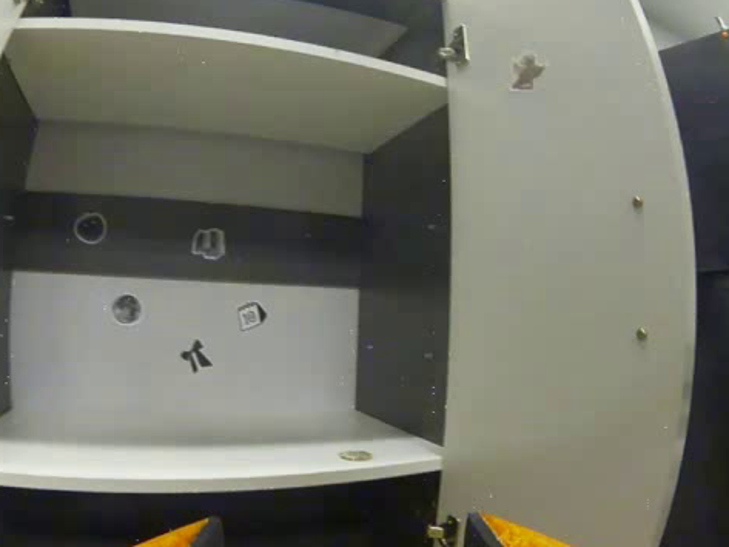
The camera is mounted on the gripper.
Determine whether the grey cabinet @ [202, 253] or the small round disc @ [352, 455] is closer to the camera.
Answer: the small round disc
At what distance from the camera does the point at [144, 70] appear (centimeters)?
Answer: 44.5 cm
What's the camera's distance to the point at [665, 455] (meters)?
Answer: 0.244 m
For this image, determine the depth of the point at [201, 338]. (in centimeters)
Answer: 62.9 cm
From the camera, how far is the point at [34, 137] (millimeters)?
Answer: 530 mm
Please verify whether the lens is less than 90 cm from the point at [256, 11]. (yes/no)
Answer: yes
